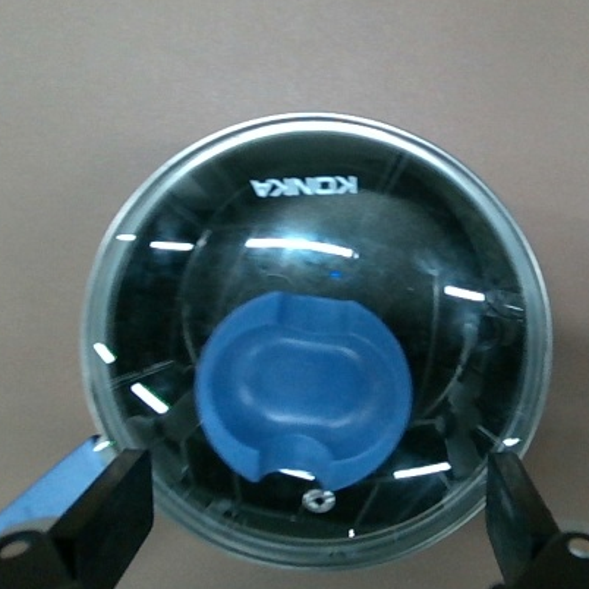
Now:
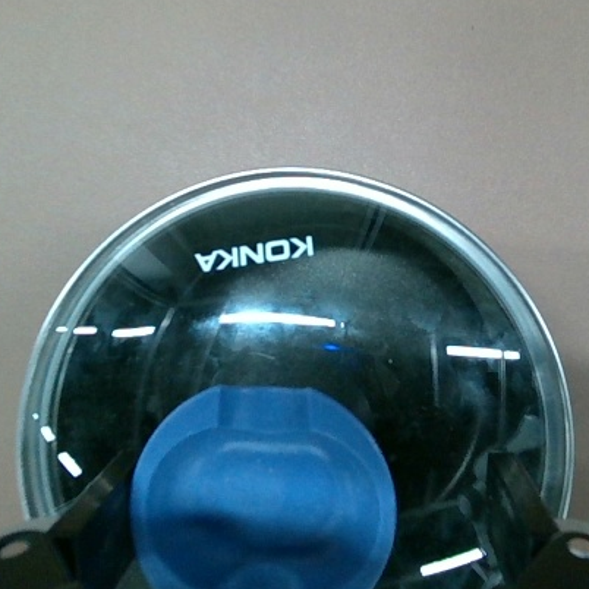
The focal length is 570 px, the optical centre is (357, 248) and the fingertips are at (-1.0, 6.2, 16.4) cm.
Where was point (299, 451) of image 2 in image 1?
[334, 351]
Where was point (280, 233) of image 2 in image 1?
[326, 171]
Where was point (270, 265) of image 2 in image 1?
[318, 198]
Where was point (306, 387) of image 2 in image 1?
[349, 300]
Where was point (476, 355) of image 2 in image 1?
[480, 293]
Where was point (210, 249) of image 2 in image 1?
[265, 178]
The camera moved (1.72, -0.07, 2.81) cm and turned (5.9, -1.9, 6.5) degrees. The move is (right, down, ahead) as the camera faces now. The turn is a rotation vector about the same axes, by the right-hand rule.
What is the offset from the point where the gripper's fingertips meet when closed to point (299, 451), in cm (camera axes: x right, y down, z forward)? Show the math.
Same point in image 1: (334, 351)
Lens distortion: small
Without the rotation = (334, 351) rotated by (-5.9, 1.9, -6.5) degrees = (368, 414)
Parallax in x = 368 - 299 = 69 px
Pixels from centre = 368 - 357 = 11 px
Depth = (focal length * move right - pixels from centre * move ahead) / parallax = (570 * 1.72 - 11 * 2.81) / 69 = (980.4 - 30.91) / 69 = 949.49 / 69 = 13.8 cm
Right of the camera = (x - centre x) * depth / focal length = (299 - 357) * 13.8 / 570 = -1.4 cm
Down from the camera = (y - centre y) * depth / focal length = (451 - 248) * 13.8 / 570 = 4.9 cm
Offset = (right, down, depth) - fingertips = (-1.4, 4.9, 13.8) - (-1.0, 6.2, 16.4) = (-0.4, -1.3, -2.6) cm
Between the fingers? maybe
